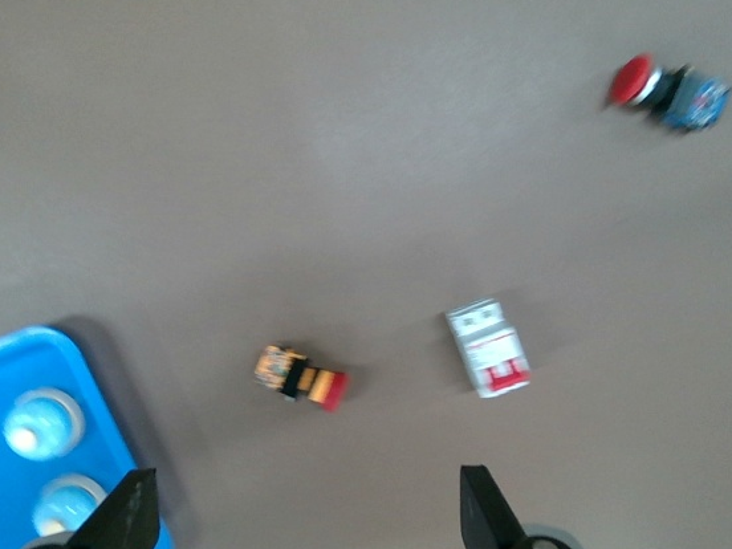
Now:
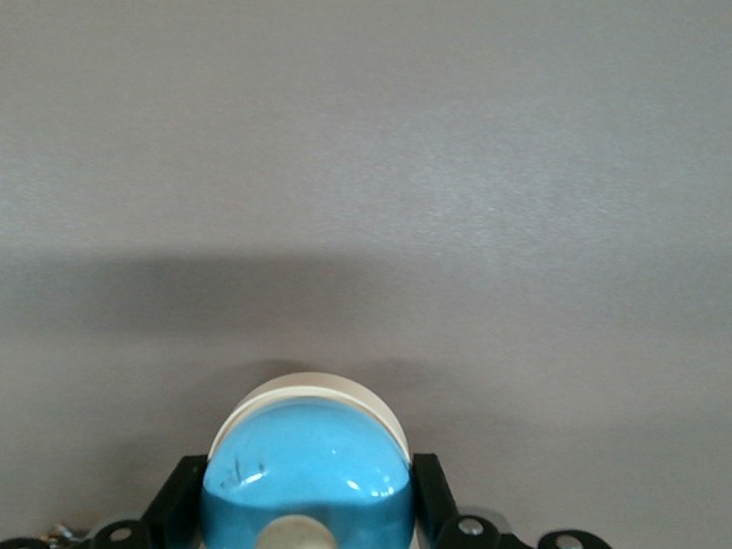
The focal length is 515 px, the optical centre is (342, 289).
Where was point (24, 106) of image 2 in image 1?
[205, 176]
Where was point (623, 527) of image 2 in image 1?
[505, 258]
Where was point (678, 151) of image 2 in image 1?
[470, 96]
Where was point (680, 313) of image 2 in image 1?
[496, 161]
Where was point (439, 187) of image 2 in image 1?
[379, 147]
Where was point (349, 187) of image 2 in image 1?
[343, 160]
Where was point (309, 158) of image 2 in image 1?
[323, 155]
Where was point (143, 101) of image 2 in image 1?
[250, 156]
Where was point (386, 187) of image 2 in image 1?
[358, 155]
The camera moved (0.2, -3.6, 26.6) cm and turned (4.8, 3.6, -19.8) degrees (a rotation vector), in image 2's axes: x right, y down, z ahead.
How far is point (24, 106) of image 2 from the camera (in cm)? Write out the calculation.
In image 1: (205, 176)
Lens distortion: small
With the camera's turn undone = (205, 176) rotated by (-4.8, -3.6, 19.8) degrees = (213, 173)
Shift in x = 213 - 24 = 189 px
Pixels from centre = 213 - 342 = -129 px
Depth = (focal length * move right - pixels from centre * move ahead) / shift = (515 * 0.2 - (-129) * 26.6) / 189 = (103 - (-3431.4)) / 189 = 3534.4 / 189 = 18.7 cm
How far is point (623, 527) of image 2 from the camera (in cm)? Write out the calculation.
In image 1: (505, 258)
Lens distortion: small
With the camera's turn undone = (505, 258) rotated by (-4.8, -3.6, 19.8) degrees = (465, 351)
Shift in y = 351 - 527 = -176 px
Pixels from centre = 351 - 289 = 62 px
Depth = (focal length * move down - pixels from centre * move ahead) / shift = (515 * (-3.6) - 62 * 26.6) / (-176) = (-1854 - 1649.2) / (-176) = -3503.2 / (-176) = 19.9 cm
